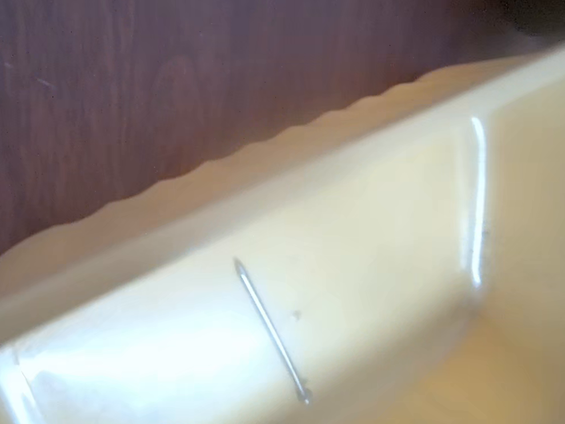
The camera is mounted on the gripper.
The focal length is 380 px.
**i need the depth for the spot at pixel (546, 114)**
0.163 m.

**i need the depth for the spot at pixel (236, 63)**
0.121 m.

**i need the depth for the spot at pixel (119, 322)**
0.121 m.

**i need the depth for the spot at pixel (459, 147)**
0.188 m.

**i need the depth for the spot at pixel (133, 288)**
0.121 m.

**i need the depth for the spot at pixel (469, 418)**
0.193 m.

